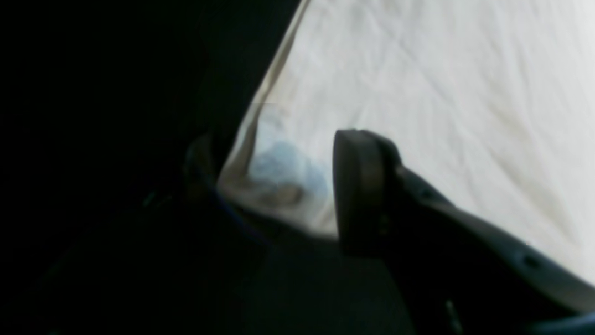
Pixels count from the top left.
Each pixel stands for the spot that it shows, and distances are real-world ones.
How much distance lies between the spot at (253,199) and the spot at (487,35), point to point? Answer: 204 millimetres.
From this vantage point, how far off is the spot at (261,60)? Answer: 128 millimetres.
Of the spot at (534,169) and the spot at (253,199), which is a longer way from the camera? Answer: The spot at (534,169).
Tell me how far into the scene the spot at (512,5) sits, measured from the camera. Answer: 232 millimetres.
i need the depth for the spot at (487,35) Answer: 212 millimetres.
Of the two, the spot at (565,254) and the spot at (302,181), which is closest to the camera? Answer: The spot at (302,181).
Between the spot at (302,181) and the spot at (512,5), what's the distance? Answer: 229 millimetres.
